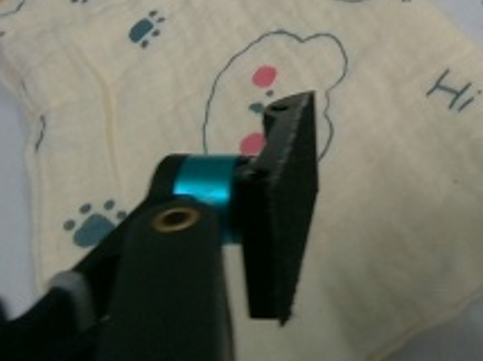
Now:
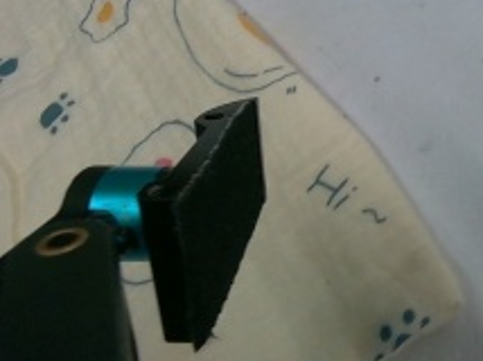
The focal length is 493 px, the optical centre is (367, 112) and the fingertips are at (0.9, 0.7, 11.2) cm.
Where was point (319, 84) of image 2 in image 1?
out of view
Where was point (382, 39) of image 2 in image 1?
out of view
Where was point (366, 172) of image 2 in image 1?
out of view
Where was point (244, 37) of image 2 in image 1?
out of view
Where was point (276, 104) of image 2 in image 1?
[391, 11]
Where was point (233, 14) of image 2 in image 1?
out of view
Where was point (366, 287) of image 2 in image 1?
out of view
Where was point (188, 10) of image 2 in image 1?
out of view
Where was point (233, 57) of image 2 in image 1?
out of view
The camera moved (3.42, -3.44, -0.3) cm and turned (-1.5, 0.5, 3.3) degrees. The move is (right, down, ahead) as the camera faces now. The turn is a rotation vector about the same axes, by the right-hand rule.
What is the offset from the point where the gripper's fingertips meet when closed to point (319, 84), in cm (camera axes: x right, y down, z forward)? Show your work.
In image 1: out of view, so can't triangulate
Depth by eye ~ 17.4 cm
Right of the camera = (x - centre x) * depth / focal length = (319 - 367) * 17.4 / 493 = -1.7 cm
Down from the camera = (y - centre y) * depth / focal length = (84 - 112) * 17.4 / 493 = -1.0 cm
Offset = (right, down, depth) - fingertips = (-1.7, -1.0, 17.4) - (0.9, 0.7, 11.2) = (-2.6, -1.7, 6.2) cm
Between the fingers? no
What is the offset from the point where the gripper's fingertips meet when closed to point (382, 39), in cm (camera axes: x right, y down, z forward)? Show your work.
In image 1: out of view, so can't triangulate
Depth by eye ~ 17.9 cm
Right of the camera = (x - centre x) * depth / focal length = (382 - 367) * 17.9 / 493 = 0.5 cm
Down from the camera = (y - centre y) * depth / focal length = (39 - 112) * 17.9 / 493 = -2.7 cm
Offset = (right, down, depth) - fingertips = (0.5, -2.7, 17.9) - (0.9, 0.7, 11.2) = (-0.4, -3.4, 6.7) cm
Between the fingers? no
